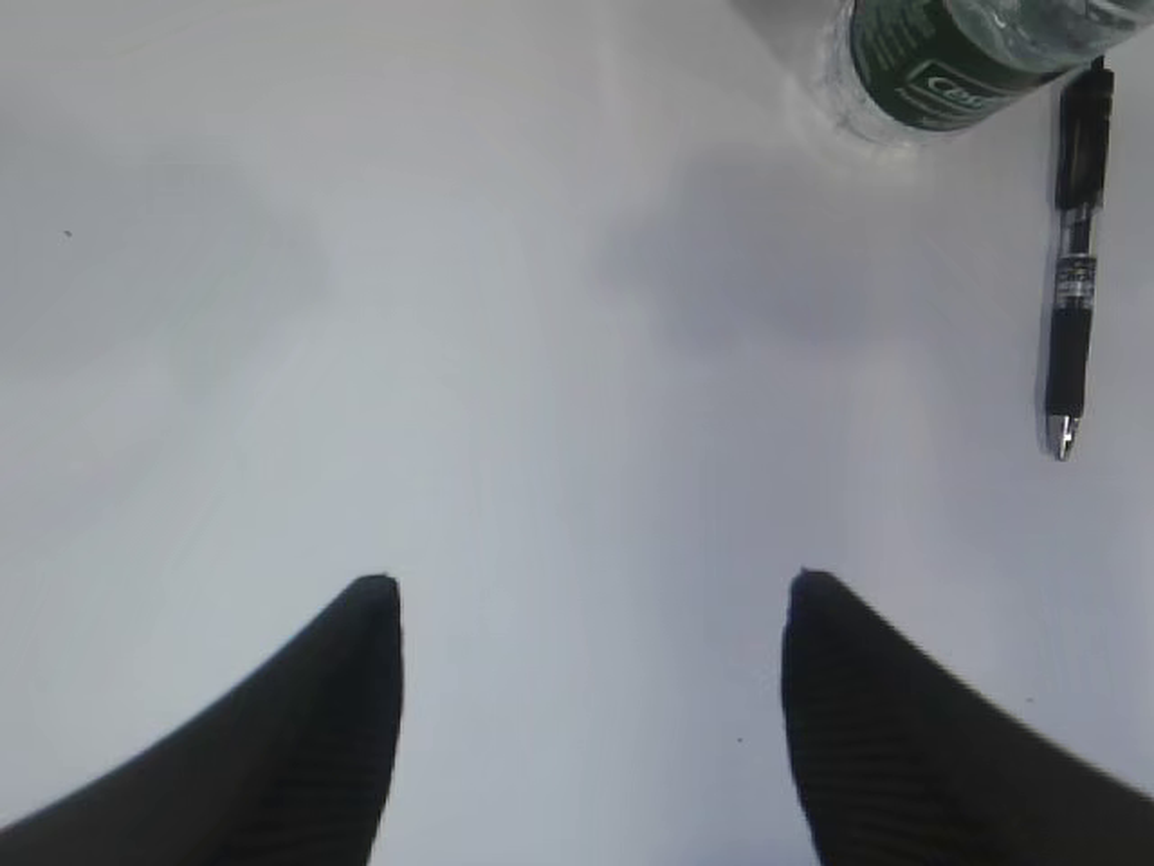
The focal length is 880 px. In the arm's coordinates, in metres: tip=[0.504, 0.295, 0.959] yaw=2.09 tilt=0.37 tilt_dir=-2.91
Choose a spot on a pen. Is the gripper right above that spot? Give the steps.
Pen: at (1088, 100)
Where the gripper would land: (526, 491)
Error right in the image ≈ 0.198 m
Error up in the image ≈ 0.139 m
Image right, in the arm's axes = (cos(yaw), sin(yaw)) = (cos(2.09), sin(2.09)) = (-0.496, 0.868)
Image up, in the arm's axes = (-sin(yaw), cos(yaw)) = (-0.868, -0.496)
Move = error right × image right + error up × image up = 0.198 × (-0.496, 0.868) + 0.139 × (-0.868, -0.496) = (-0.219, 0.103) m
New position = tip + move = (0.504, 0.295) + (-0.219, 0.103) = (0.285, 0.398) m
Distance to move = √((-0.219)² + 0.103²) = 0.242 m
Lined up (within 0.02 m)? 0.242 ≥ 0.02, so no
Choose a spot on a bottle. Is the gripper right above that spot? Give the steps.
Bottle: at (920, 71)
Where the gripper would land: (526, 491)
Error right in the image ≈ 0.112 m
Error up in the image ≈ 0.129 m
Image right, in the arm's axes = (cos(yaw), sin(yaw)) = (cos(2.09), sin(2.09)) = (-0.496, 0.868)
Image up, in the arm's axes = (-sin(yaw), cos(yaw)) = (-0.868, -0.496)
Move = error right × image right + error up × image up = 0.112 × (-0.496, 0.868) + 0.129 × (-0.868, -0.496) = (-0.168, 0.033) m
New position = tip + move = (0.504, 0.295) + (-0.168, 0.033) = (0.336, 0.328) m
Distance to move = √((-0.168)² + 0.033²) = 0.171 m
Lined up (within 0.02 m)? 0.171 ≥ 0.02, so no
